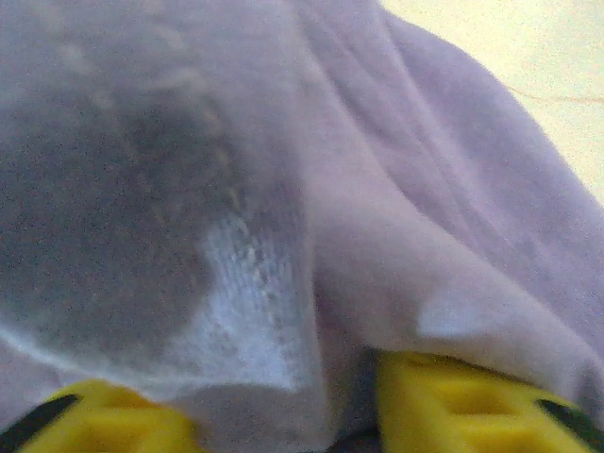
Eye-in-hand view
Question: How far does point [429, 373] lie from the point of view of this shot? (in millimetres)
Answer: Close to 74 mm.

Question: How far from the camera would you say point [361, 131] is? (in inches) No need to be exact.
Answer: Looks like 4 in.

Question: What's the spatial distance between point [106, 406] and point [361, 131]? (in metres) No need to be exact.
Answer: Estimated: 0.09 m.

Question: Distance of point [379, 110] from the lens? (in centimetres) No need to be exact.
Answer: 11 cm or so.

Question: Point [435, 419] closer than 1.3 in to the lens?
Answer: no

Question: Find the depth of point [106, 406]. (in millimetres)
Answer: Roughly 62 mm from the viewpoint.

